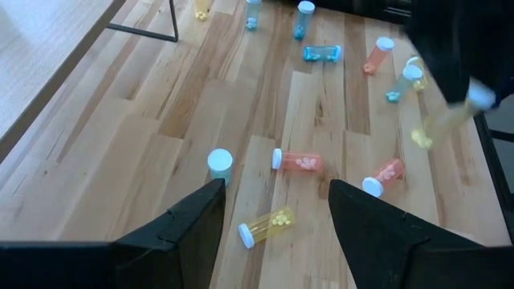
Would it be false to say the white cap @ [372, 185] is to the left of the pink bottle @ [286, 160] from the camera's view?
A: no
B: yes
B
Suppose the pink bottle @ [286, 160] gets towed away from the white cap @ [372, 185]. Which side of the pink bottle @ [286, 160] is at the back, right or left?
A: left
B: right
B
